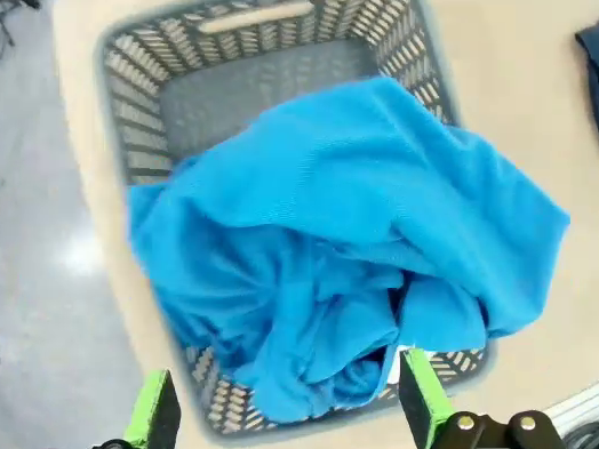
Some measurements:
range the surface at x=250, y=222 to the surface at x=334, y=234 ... 38 millimetres.
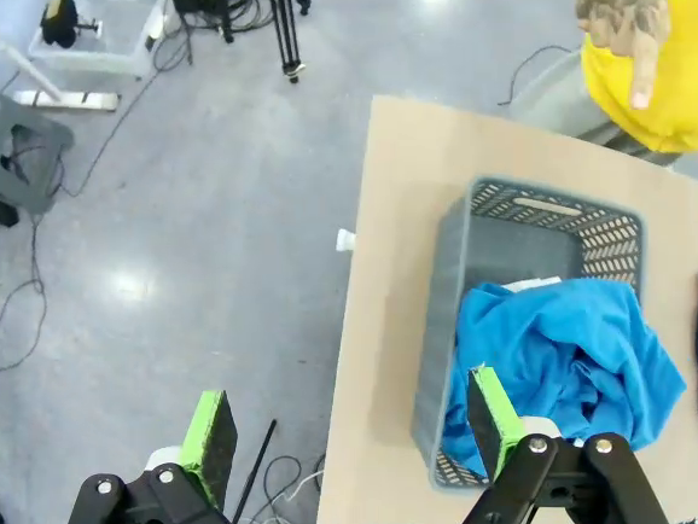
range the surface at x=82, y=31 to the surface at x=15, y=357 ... 1305 millimetres.
